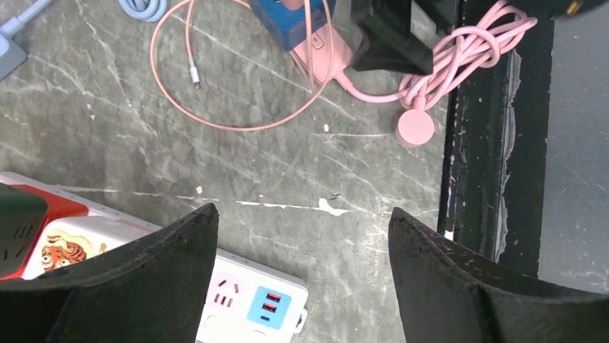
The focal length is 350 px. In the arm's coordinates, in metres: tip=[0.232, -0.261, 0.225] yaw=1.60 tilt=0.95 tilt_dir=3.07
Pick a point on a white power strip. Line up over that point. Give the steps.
White power strip: pixel (254, 312)
Going straight down, the gripper lands at: (284, 200)
Offset right in the picture ~ -0.027 m
Offset up in the picture ~ -0.102 m
Picture right, in the arm's axes = (cos(yaw), sin(yaw)) = (cos(1.60), sin(1.60)) = (-0.029, 1.000)
Picture up, in the arm's axes = (-sin(yaw), cos(yaw)) = (-1.000, -0.029)
Move = offset right * picture right + offset up * picture up = -0.027 * (-0.029, 1.000) + (-0.102) * (-1.000, -0.029) = (0.103, -0.024) m
Target = tip + move = (0.232, -0.261) + (0.103, -0.024) = (0.335, -0.285) m
Length of the move = sqrt(0.103**2 + (-0.024)**2) = 0.106 m
Lined up to begin with (within 0.02 m)? 0.106 >= 0.02, so no
